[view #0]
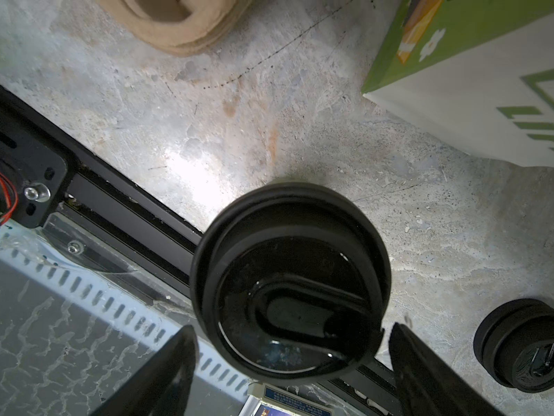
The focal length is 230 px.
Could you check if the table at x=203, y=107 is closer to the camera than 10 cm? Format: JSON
{"estimate": false}
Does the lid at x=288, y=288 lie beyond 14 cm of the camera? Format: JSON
{"estimate": false}
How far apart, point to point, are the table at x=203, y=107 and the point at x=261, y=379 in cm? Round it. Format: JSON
{"estimate_cm": 17}
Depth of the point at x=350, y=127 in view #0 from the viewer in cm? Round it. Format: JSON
{"estimate_cm": 19}
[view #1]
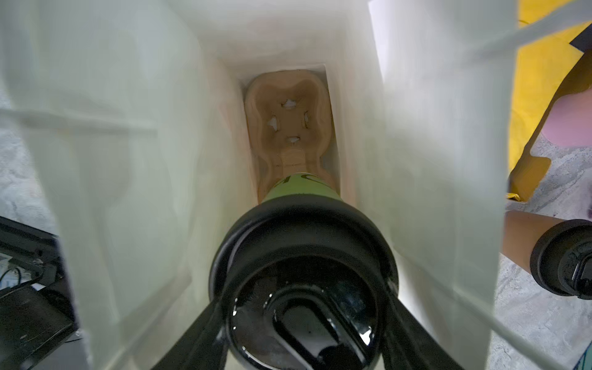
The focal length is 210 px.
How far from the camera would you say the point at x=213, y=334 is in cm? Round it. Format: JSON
{"estimate_cm": 8}
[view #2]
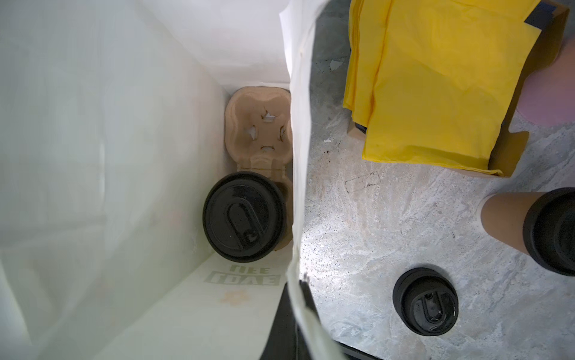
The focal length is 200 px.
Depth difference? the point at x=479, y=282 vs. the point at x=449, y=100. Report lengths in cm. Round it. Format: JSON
{"estimate_cm": 5}
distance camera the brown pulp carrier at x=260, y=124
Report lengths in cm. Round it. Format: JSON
{"estimate_cm": 26}
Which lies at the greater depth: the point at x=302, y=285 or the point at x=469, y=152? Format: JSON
{"estimate": "point at x=469, y=152"}
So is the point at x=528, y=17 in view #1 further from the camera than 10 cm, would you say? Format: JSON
{"estimate": true}
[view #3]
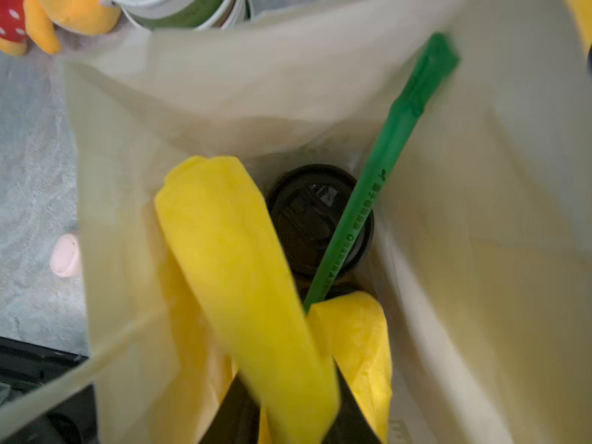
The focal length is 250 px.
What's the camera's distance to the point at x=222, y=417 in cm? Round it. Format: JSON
{"estimate_cm": 7}
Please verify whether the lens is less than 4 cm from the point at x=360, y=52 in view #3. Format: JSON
{"estimate": false}
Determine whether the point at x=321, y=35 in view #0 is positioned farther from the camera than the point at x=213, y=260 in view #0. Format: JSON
{"estimate": true}
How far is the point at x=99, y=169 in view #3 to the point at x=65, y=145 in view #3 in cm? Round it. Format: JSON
{"estimate_cm": 39}
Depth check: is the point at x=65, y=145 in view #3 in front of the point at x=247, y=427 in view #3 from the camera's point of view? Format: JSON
{"estimate": false}
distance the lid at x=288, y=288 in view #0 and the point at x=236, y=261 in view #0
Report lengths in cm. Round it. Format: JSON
{"estimate_cm": 2}
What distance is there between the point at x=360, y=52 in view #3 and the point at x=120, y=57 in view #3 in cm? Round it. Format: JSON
{"estimate_cm": 6}
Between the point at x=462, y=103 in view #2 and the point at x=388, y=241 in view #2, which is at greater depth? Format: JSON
{"estimate": "point at x=388, y=241 in view #2"}
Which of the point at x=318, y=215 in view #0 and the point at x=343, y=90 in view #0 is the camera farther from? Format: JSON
{"estimate": "point at x=343, y=90 in view #0"}
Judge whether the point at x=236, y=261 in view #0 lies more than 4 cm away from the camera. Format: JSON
{"estimate": true}
